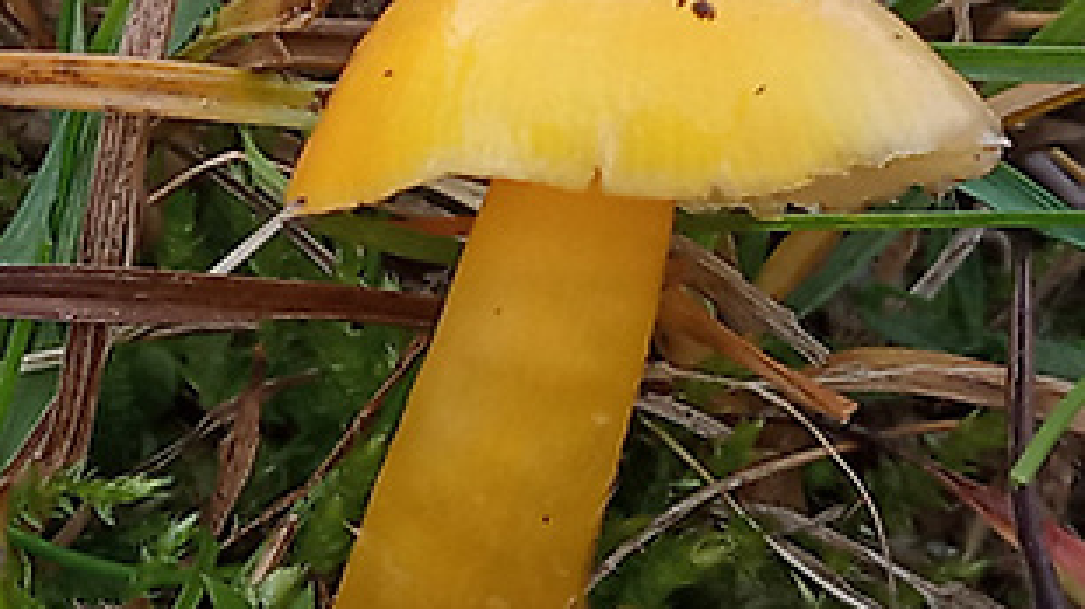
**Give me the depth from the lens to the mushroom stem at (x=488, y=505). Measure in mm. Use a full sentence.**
The z-distance from the camera to the mushroom stem at (x=488, y=505) is 167 mm.

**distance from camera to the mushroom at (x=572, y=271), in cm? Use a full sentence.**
The distance between the lens and the mushroom at (x=572, y=271) is 16.5 cm.

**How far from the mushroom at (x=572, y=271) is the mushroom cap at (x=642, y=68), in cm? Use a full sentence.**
The segment joining the mushroom cap at (x=642, y=68) and the mushroom at (x=572, y=271) has a length of 1.7 cm.

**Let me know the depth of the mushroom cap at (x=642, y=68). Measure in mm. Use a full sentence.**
From the viewpoint of this photo, the mushroom cap at (x=642, y=68) is 153 mm away.

